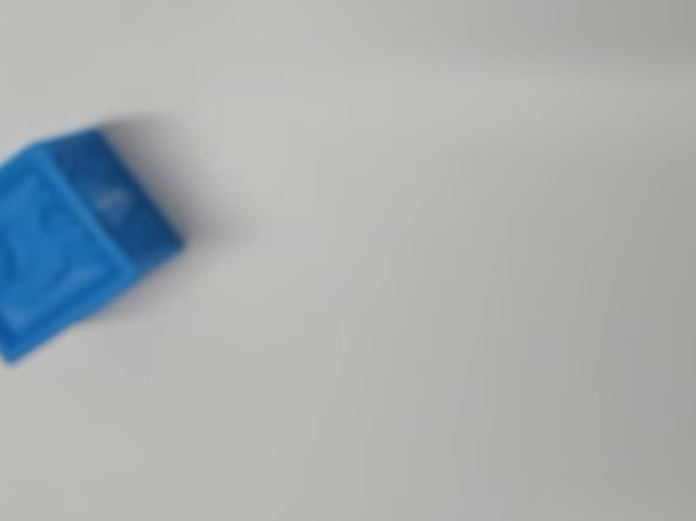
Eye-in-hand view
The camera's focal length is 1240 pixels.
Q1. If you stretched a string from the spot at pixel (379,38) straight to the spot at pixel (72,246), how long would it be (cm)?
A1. Straight line: 12.6 centimeters.

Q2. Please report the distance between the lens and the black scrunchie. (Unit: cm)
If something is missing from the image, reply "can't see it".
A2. can't see it

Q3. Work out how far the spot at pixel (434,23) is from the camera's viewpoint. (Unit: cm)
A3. It's 43.9 centimeters away.

